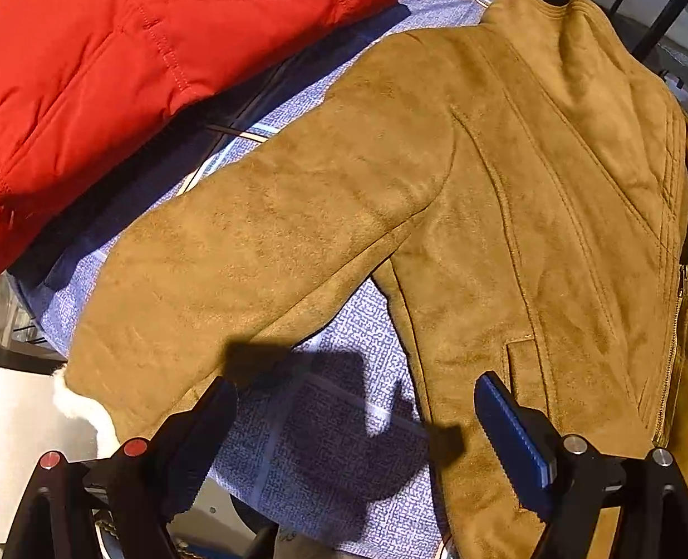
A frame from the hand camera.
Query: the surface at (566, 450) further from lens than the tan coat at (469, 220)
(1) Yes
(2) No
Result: 2
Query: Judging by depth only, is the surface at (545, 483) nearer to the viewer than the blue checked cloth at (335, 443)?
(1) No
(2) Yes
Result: 2
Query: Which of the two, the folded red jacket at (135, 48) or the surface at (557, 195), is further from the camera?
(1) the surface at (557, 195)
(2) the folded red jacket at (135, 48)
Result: 1
